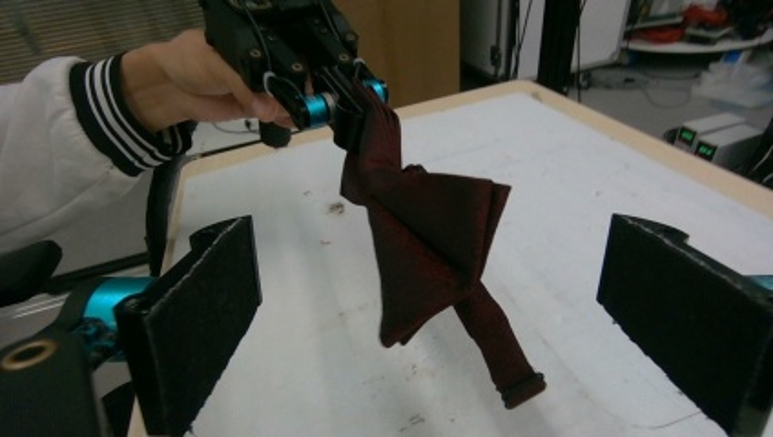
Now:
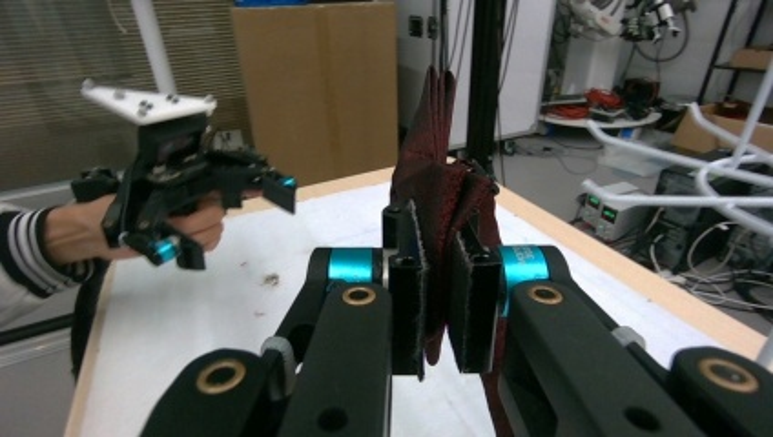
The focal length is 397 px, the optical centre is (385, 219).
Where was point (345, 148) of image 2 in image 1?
[403, 86]
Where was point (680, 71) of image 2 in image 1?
out of view
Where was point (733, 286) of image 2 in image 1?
out of view
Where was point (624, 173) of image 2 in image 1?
[725, 105]
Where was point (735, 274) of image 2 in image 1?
out of view
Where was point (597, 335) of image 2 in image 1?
on the gripper
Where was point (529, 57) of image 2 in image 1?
out of view
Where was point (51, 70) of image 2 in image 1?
[118, 18]
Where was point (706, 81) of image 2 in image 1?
out of view
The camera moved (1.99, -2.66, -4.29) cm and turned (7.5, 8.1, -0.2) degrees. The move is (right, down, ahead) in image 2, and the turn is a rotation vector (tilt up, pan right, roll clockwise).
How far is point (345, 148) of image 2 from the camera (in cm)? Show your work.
Match in image 1: (403, 86)
Lens distortion: small
Without the rotation = (403, 86) rotated by (-7.5, -8.1, 0.2) degrees = (347, 141)
Parallax in y = 141 − 148 = -7 px, too small to triangulate
Estimated depth ≈ 209.6 cm
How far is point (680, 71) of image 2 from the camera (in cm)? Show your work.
Match in image 1: out of view, so can't triangulate
Estimated depth ≈ 277.6 cm
